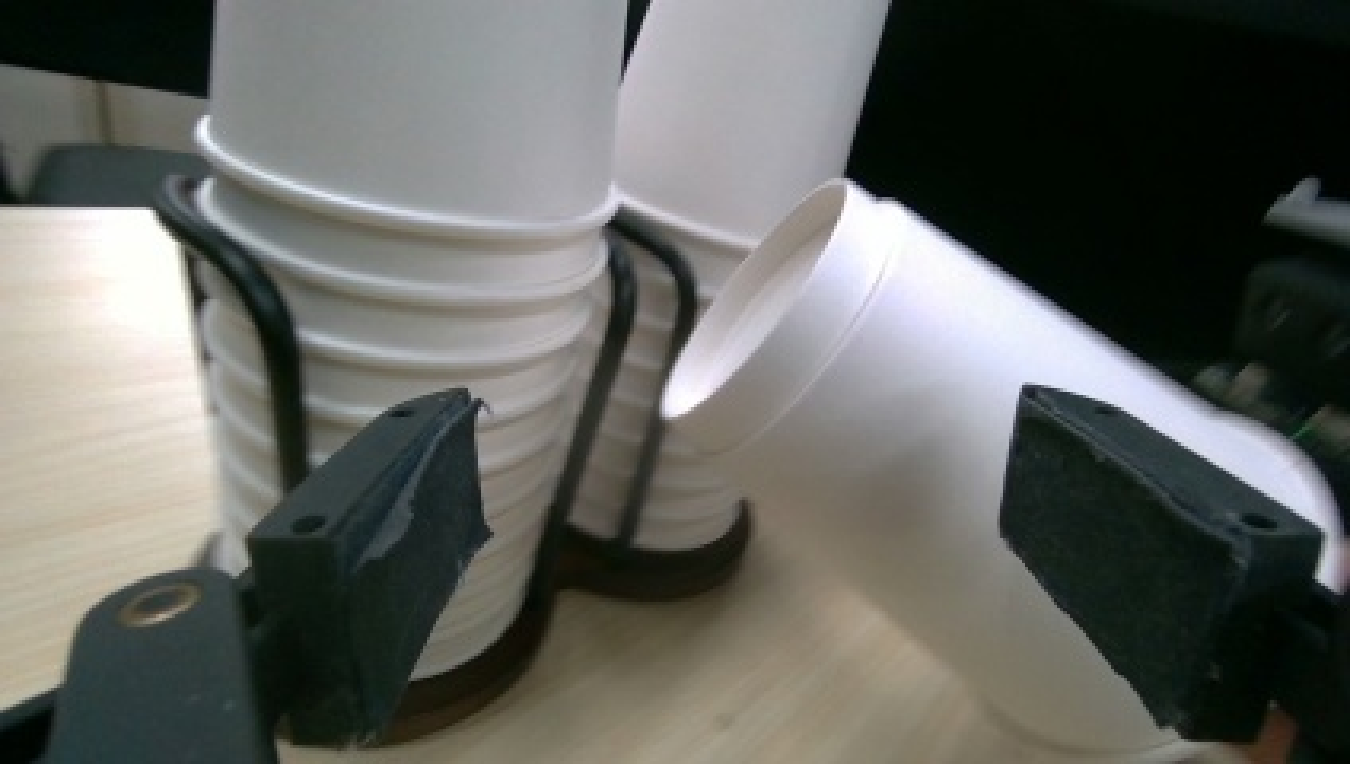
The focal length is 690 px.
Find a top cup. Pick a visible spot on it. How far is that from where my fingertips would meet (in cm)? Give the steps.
Where the fingertips would meet: at (734, 428), depth: about 11.4 cm
Top cup: at (415, 113), depth: about 11.9 cm
Forward = object depth - fingertip depth = 11.9 - 11.4 = 0.5 cm
Right of the fingertips: about -5.4 cm
Down from the fingertips: about -5.4 cm
Straight-line distance = sqrt(forward^2 + right^2 + down^2) = sqrt(0.5^2 + (-5.4)^2 + (-5.4)^2) = 7.7 cm
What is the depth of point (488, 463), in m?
0.16
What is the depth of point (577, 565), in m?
0.24
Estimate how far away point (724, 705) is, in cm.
22.3
